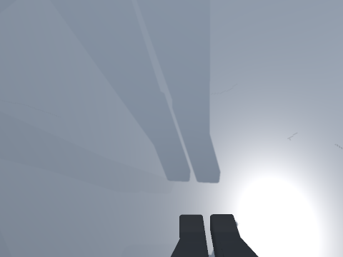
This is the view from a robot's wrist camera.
pixel (89, 161) distance to camera - 5 inches.
front-most of pixel (117, 251), pixel (77, 40) - Pixel (77, 40).
lens-to-pixel (305, 201) distance - 5 inches.
camera depth of pixel (62, 198) - 6 inches.
pixel (203, 116) distance to camera - 5 inches.
pixel (286, 176) distance from lens - 5 inches.
distance between pixel (305, 201) and pixel (117, 251) - 3 inches.
